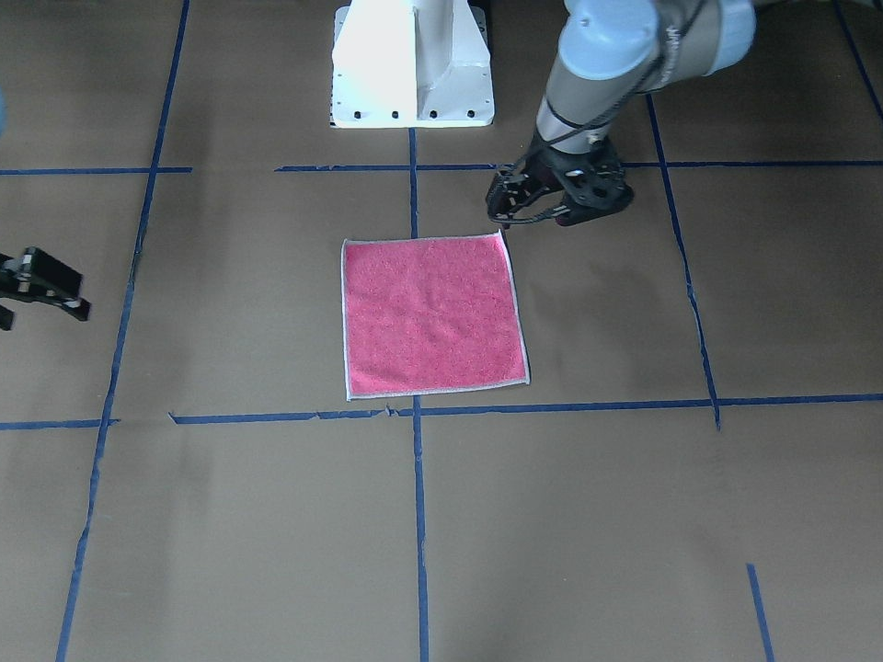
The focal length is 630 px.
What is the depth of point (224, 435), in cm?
81.1
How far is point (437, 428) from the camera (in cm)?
82.3
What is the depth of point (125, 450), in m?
0.794
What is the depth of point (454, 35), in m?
1.019
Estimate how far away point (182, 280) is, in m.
0.894
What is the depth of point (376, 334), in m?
0.878
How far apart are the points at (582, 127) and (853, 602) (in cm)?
77.1
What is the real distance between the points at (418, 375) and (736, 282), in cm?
48.9
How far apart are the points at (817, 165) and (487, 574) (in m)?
0.830
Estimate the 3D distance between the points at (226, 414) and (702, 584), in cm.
62.6
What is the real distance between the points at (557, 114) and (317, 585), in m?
0.803
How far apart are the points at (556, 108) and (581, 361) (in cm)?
45.4
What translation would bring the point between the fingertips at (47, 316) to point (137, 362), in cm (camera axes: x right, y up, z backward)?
0.9, -5.6, -17.1
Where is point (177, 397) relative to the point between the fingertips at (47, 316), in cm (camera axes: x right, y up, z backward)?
6.9, -10.1, -15.4
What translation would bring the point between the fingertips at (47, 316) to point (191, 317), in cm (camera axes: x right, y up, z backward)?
6.8, 0.5, -20.3
